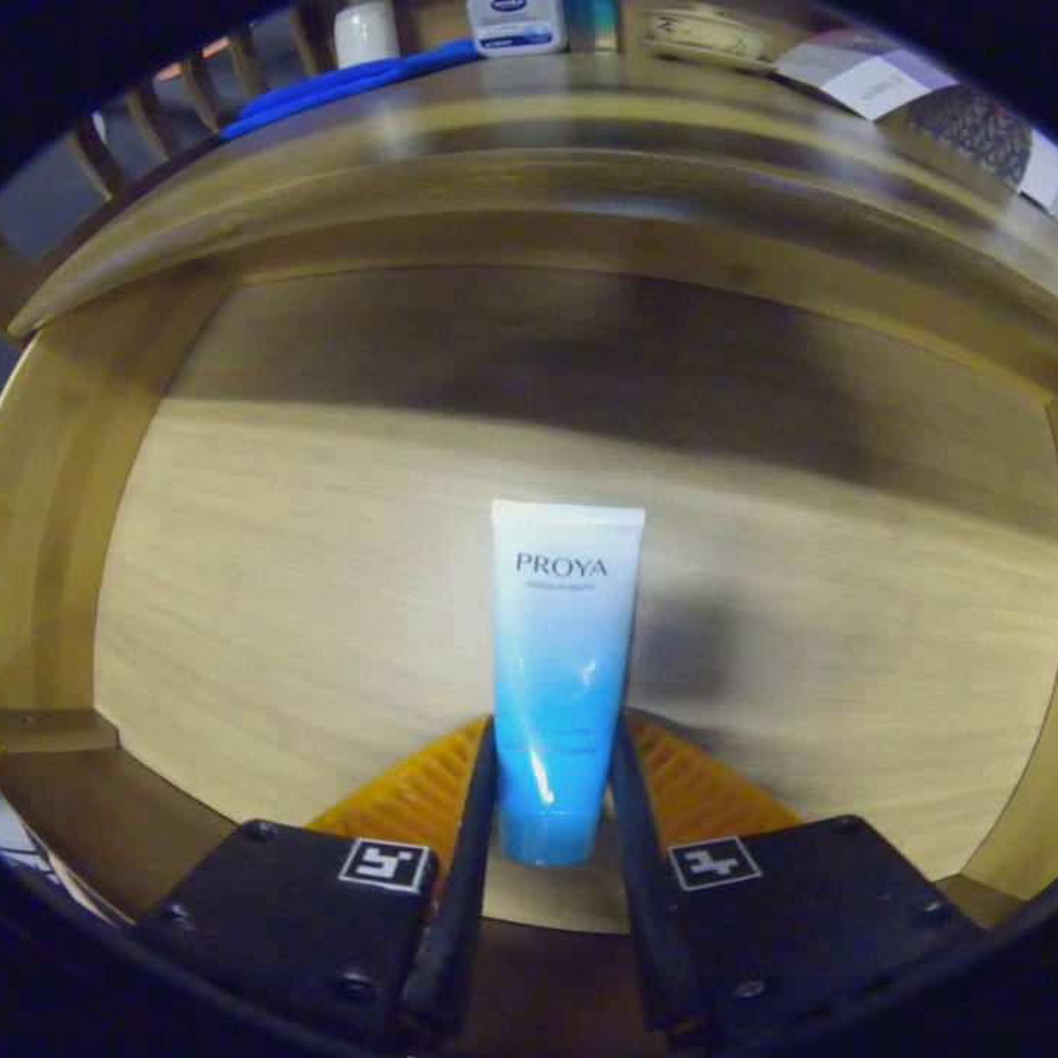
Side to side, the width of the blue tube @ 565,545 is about 3.2 centimetres.
